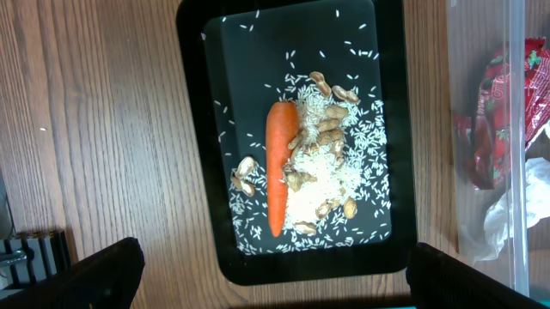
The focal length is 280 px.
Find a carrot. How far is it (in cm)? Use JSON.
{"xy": [284, 123], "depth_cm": 25.5}
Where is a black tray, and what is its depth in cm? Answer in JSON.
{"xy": [379, 257], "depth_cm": 29.5}
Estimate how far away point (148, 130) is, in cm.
29.1
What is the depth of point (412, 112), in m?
0.27
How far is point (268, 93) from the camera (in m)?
0.28
